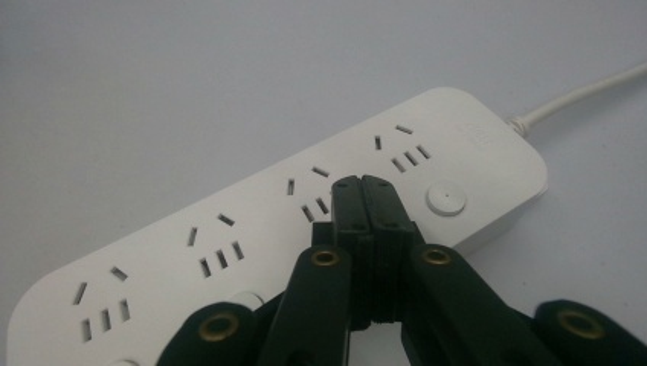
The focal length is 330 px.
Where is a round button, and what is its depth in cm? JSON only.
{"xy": [446, 199], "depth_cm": 12.5}
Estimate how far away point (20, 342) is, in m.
0.11
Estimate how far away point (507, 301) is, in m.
0.14
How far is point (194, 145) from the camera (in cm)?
19.2
